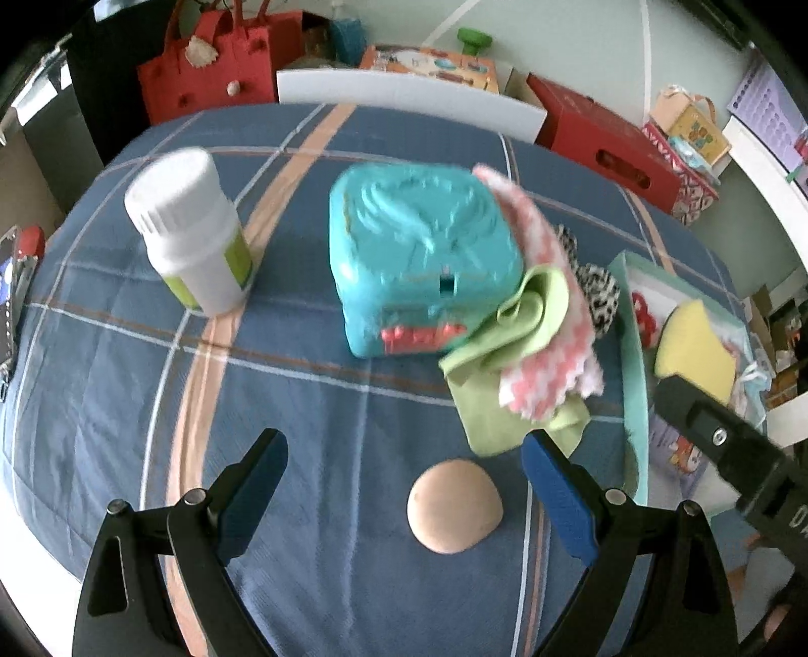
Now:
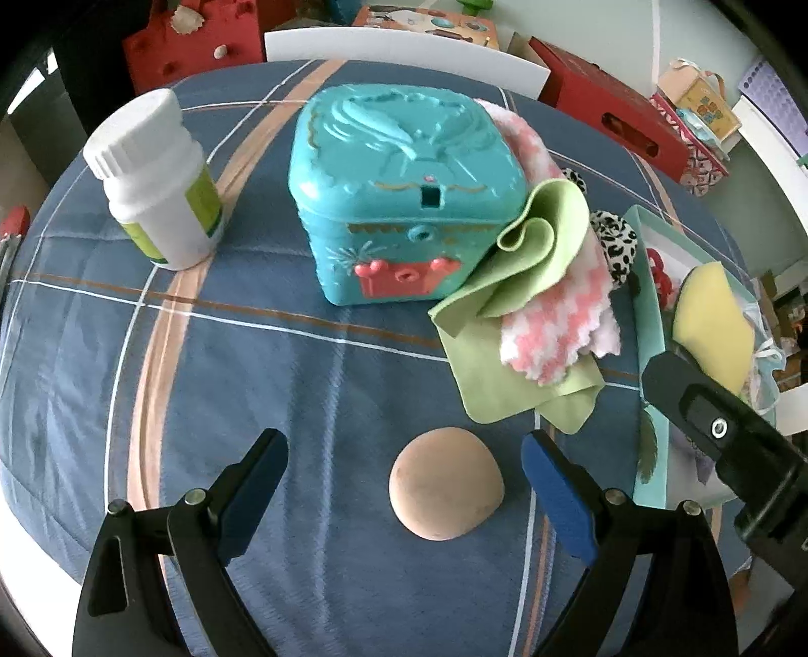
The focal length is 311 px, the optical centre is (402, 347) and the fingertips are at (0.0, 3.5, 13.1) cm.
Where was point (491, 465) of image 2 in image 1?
[492, 490]
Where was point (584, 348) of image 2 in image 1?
[571, 390]
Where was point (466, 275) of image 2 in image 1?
[470, 333]
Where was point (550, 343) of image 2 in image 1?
[541, 388]
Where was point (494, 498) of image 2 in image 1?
[494, 517]
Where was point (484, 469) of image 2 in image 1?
[486, 493]
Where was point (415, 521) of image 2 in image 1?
[429, 538]
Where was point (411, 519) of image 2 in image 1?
[426, 536]
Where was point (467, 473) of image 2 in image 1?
[472, 497]
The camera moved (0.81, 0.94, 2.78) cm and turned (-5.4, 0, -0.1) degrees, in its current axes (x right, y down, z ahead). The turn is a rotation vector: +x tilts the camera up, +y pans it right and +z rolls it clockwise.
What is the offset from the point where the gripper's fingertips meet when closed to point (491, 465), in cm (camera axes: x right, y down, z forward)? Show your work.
Same point in image 1: (492, 490)
Lens distortion: too large to triangulate
Depth by eye: about 12.5 cm
Right of the camera: about 3.9 cm
Down from the camera: about 5.1 cm
From the fingertips = (right, down, depth) - fingertips = (3.9, 5.1, 12.5) - (0.0, 3.5, 13.1) = (3.9, 1.6, -0.6) cm
Between the fingers? maybe
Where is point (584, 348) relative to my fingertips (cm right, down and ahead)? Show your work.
Same point in image 1: (571, 390)
Lens distortion: too large to triangulate
Depth by eye: about 14.2 cm
Right of the camera: about 9.5 cm
Down from the camera: about 0.0 cm
From the fingertips = (right, down, depth) - fingertips = (9.5, 0.0, 14.2) - (0.0, 3.5, 13.1) = (9.5, -3.5, 1.1) cm
Between the fingers? no
